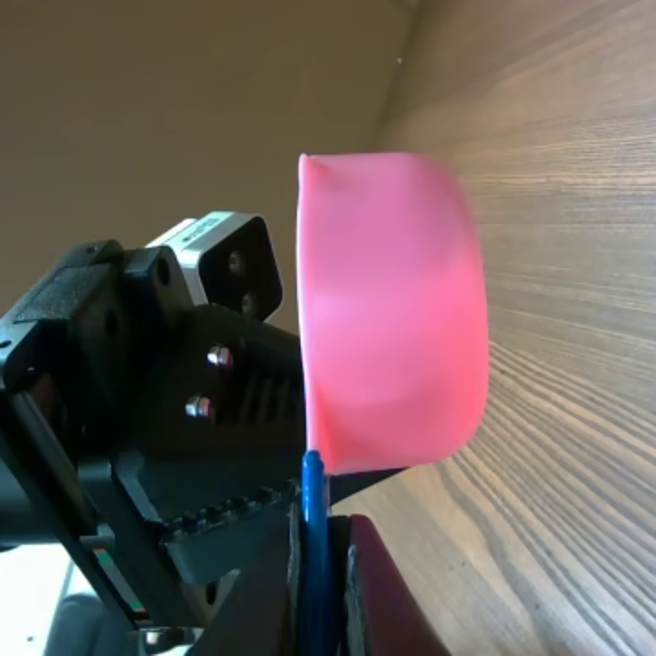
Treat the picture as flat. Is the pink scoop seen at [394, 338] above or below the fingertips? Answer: above
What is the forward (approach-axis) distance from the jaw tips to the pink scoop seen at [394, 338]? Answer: 2.0 cm
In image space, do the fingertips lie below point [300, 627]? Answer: no
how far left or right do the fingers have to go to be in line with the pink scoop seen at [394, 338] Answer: right: 1.3 cm
